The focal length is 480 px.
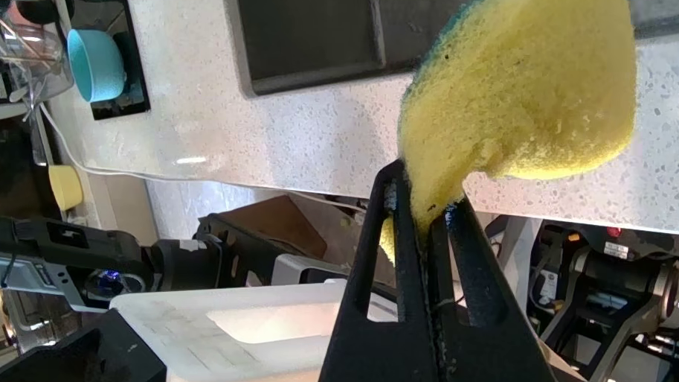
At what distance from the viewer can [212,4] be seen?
1.797 ft

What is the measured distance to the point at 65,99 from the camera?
1.225 metres

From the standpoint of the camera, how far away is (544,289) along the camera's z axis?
3.607 ft

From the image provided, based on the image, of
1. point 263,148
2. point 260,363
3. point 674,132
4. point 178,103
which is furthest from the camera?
point 178,103

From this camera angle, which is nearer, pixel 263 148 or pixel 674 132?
pixel 674 132

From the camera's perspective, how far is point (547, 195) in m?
0.309

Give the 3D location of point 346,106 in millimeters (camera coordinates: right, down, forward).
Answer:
(7, -77, 442)

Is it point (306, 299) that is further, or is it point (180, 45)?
point (180, 45)

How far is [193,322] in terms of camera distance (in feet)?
1.152

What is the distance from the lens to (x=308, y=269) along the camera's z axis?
0.585 meters

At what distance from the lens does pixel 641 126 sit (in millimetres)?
256

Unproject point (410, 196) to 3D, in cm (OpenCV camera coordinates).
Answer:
(1.7, 0.1, 11.6)

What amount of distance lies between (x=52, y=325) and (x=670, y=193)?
1452mm

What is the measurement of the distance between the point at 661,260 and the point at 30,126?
1578 mm

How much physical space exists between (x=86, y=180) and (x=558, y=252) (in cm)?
123.2

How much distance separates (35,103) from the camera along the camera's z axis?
128.4 centimetres

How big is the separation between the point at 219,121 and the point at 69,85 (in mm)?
761

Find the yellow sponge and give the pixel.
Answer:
(525, 86)
